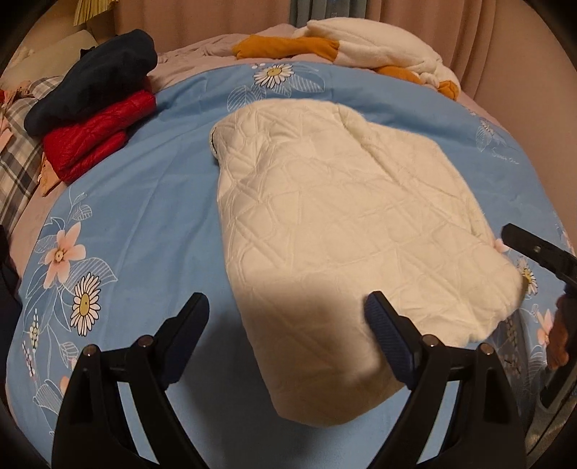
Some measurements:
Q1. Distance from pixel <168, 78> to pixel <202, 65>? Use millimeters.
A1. 85

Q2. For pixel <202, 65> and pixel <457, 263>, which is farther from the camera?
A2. pixel <202, 65>

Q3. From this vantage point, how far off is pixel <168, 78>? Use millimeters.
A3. 354

